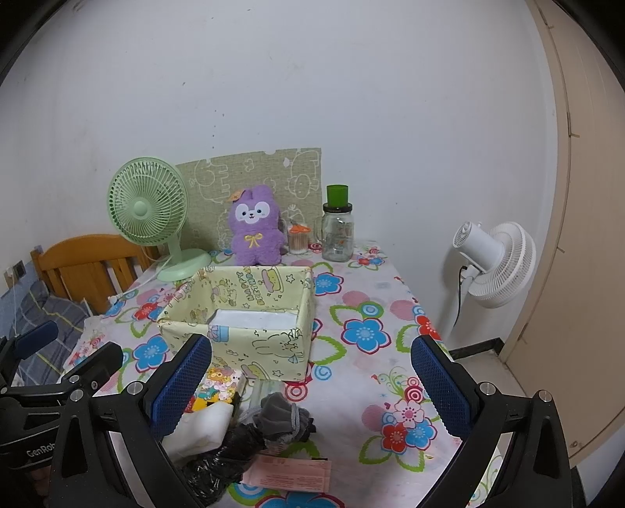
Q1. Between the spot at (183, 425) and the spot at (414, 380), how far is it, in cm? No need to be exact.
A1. It's about 28 centimeters.

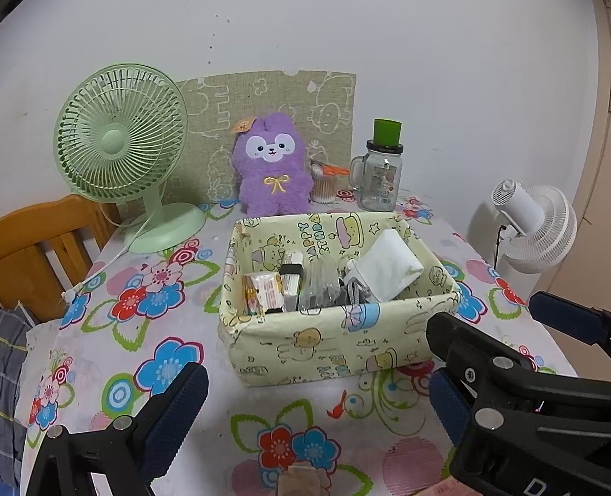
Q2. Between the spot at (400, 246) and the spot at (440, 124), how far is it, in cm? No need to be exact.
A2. It's about 51 centimeters.

